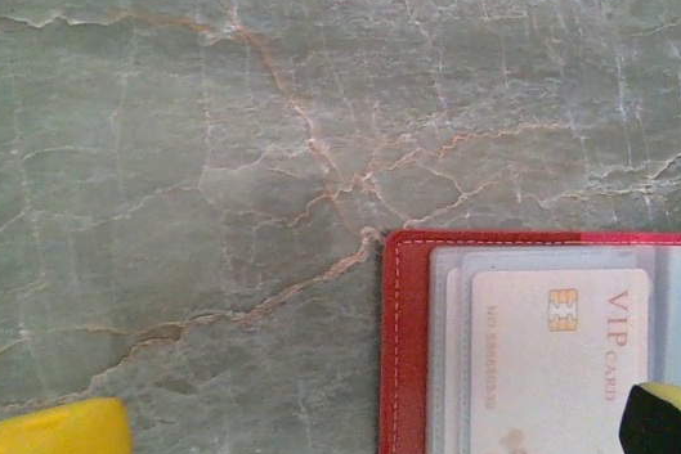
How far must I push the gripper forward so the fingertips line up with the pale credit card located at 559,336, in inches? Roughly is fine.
2in.
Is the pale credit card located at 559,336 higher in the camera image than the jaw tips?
Yes.
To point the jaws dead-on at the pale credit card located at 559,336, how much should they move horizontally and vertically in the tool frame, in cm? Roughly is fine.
5cm right and 2cm down.
